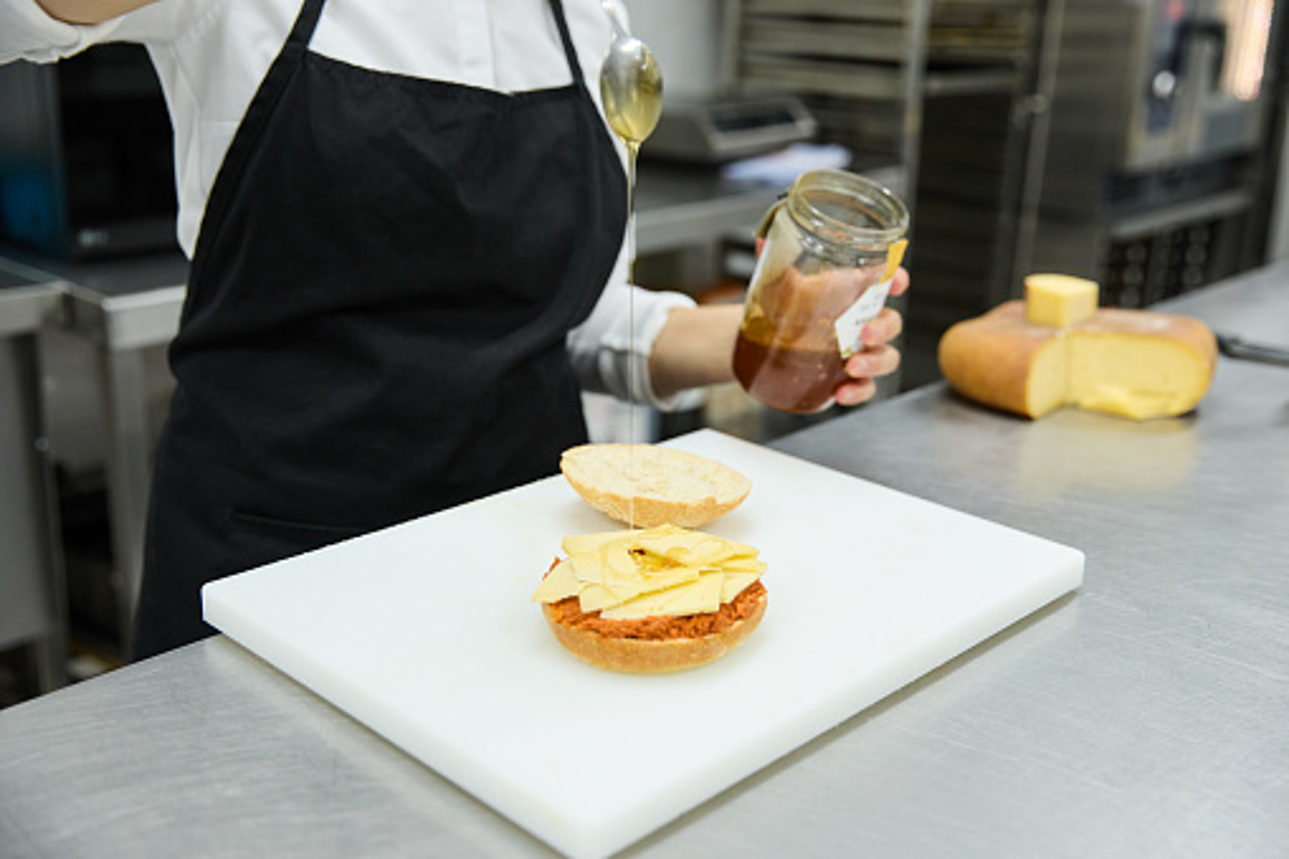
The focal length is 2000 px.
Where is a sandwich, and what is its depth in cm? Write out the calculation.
Position in the image: (652, 599)
Edges: (535, 601), (766, 594)
Apparent span = sqrt((766 - 535)^2 + (601 - 594)^2) = 231 px
Actual span ≈ 11.3 cm
Depth = focal length * actual span / apparent span = 2000 * 11.3 / 231 = 97.8 cm
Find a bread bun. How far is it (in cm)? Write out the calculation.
Position in the image: (662, 642)
Edges: (560, 642), (758, 624)
Apparent span = sqrt((758 - 560)^2 + (642 - 624)^2) = 199 px
Actual span ≈ 9.6 cm
Depth = focal length * actual span / apparent span = 2000 * 9.6 / 199 = 96.5 cm
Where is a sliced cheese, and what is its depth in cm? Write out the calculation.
Position in the image: (652, 573)
Edges: (538, 586), (763, 568)
Apparent span = sqrt((763 - 538)^2 + (586 - 568)^2) = 226 px
Actual span ≈ 11.2 cm
Depth = focal length * actual span / apparent span = 2000 * 11.2 / 226 = 99.1 cm
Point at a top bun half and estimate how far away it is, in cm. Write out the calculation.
Position in the image: (654, 485)
Edges: (560, 470), (745, 497)
Apparent span = sqrt((745 - 560)^2 + (497 - 470)^2) = 187 px
Actual span ≈ 10.9 cm
Depth = focal length * actual span / apparent span = 2000 * 10.9 / 187 = 116.6 cm
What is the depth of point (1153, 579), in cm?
114.8
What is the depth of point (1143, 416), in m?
1.446
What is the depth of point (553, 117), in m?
1.374
